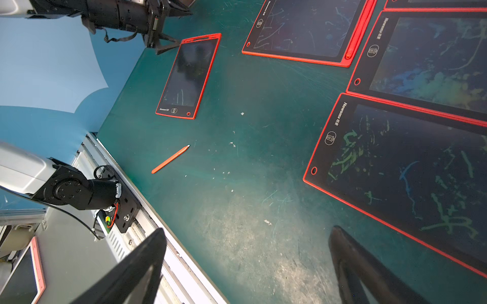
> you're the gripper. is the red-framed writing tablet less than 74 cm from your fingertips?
Yes
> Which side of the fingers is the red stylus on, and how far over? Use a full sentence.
The horizontal offset in the image from the tool tip to the red stylus is 17.8 cm to the left.
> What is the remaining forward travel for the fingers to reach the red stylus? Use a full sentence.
The fingertips would draw even with the red stylus after a forward move of 27.8 cm.
